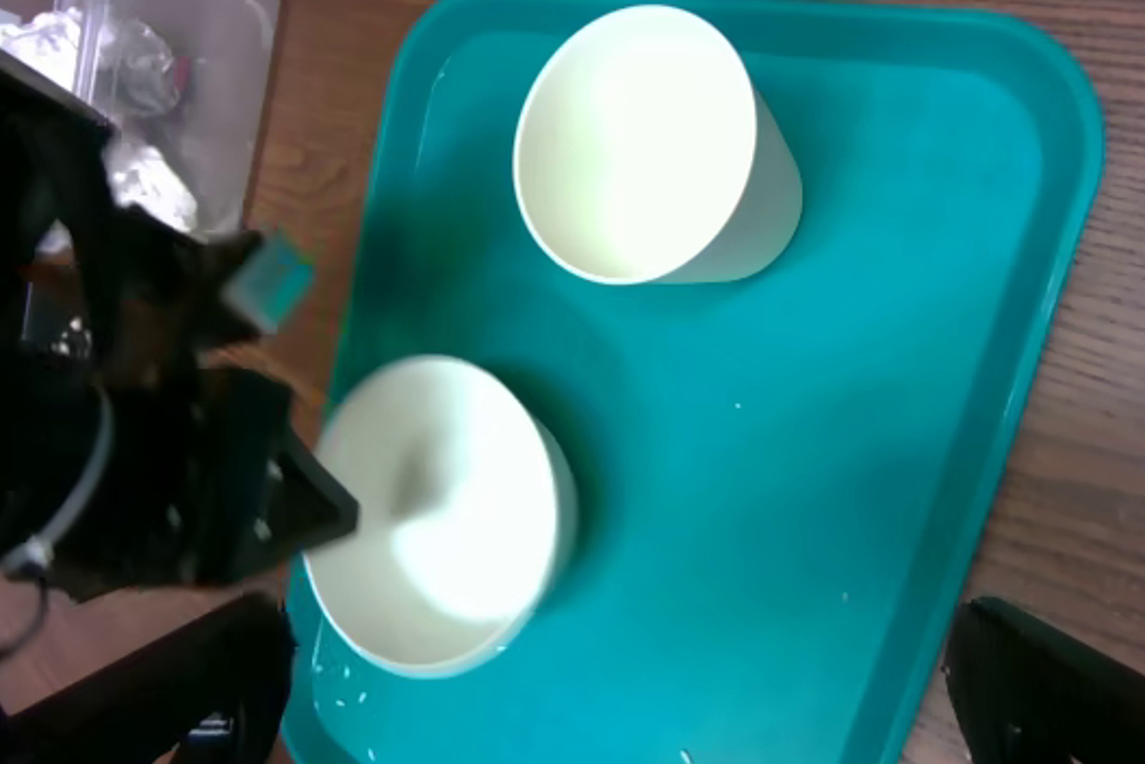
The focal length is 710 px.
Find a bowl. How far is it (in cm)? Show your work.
Pixel: (441, 539)
Endpoints: (327, 620), (530, 417)
Size in pixels = √((530 - 327)² + (620 - 417)²) = 287 px
True size ≈ 12.1 cm
Depth = focal length × true size / size in pixels = 710 × 12.1 / 287 = 29.9 cm
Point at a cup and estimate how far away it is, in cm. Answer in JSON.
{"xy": [638, 146], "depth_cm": 19.6}
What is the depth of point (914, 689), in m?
0.224
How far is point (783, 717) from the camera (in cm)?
26.0
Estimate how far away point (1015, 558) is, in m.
0.225
